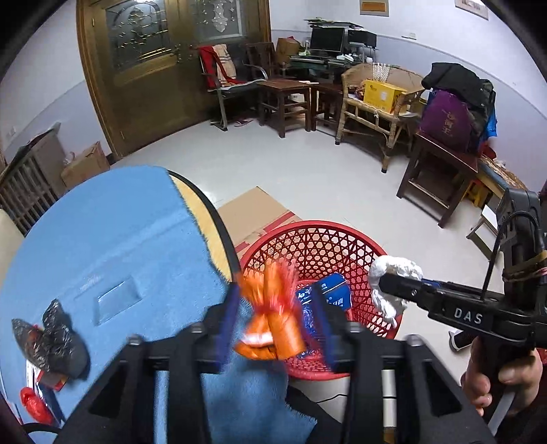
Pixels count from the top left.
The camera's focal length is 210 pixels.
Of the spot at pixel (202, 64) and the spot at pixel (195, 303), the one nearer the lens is the spot at pixel (195, 303).
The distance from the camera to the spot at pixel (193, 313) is 0.20 m.
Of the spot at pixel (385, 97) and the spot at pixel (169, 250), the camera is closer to the spot at pixel (169, 250).
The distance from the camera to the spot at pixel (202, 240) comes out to 0.26 m.
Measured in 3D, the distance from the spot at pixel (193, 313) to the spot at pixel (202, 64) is 2.62 m.
